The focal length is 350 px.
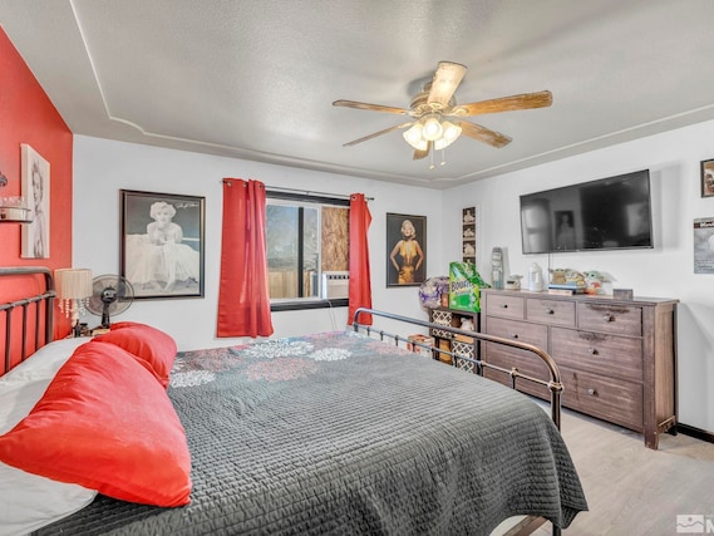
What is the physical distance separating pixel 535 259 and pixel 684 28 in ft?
7.97

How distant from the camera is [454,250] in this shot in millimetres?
4797

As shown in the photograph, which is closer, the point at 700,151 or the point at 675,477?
the point at 675,477

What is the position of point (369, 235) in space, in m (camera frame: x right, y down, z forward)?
(0.15, -0.41, 4.42)

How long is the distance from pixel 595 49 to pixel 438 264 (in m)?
3.35

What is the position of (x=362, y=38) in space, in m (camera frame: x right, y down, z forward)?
(0.02, -1.13, 1.72)

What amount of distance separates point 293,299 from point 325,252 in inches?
26.8

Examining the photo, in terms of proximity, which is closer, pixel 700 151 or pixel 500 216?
pixel 700 151

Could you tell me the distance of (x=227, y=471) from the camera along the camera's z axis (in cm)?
102

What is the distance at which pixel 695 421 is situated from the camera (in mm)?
2749

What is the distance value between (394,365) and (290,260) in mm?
2269

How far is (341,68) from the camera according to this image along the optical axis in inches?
77.8

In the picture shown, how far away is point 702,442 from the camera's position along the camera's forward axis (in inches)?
105

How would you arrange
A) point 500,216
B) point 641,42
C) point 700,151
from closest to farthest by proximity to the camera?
point 641,42 → point 700,151 → point 500,216

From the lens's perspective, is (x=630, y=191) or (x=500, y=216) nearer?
(x=630, y=191)

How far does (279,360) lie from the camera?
222 cm

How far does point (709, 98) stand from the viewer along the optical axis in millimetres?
2349

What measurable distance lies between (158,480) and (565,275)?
370 cm

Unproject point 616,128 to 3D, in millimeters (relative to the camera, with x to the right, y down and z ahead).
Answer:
(2086, -1120, 2847)

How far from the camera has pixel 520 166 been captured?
3848 mm

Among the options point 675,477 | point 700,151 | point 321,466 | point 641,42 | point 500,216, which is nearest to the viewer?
point 321,466

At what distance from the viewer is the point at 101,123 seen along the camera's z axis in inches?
104

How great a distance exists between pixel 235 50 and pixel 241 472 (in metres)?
1.94
